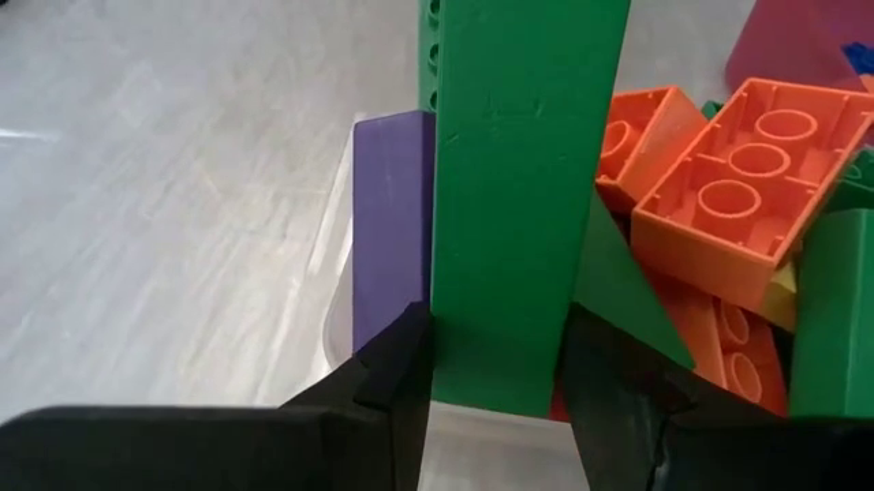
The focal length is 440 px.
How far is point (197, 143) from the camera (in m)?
0.247
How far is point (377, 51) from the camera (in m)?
0.300
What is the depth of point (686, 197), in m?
0.121
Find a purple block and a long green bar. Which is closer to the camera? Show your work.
Purple block: at (393, 224), depth ≈ 12.0 cm
Long green bar: at (526, 205), depth ≈ 8.6 cm
Comparison: 8.6 < 12.0
Closer: long green bar
